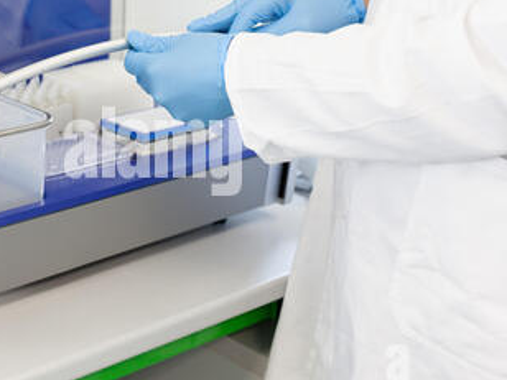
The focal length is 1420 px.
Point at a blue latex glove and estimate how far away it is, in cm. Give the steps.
Location: (287, 9)
Edge pixels: (190, 23), (362, 2)
Size in the image = √((362 - 190)² + (23 - 2)²) = 173 px
True size ≈ 17.5 cm
Depth = focal length × true size / size in the image = 1420 × 17.5 / 173 = 143.6 cm
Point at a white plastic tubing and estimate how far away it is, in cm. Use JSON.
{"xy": [41, 69], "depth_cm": 129.6}
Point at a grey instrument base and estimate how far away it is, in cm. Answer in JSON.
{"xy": [56, 244], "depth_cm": 140.2}
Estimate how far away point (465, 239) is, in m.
1.259
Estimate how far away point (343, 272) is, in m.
1.360
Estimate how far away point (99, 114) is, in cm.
151.9
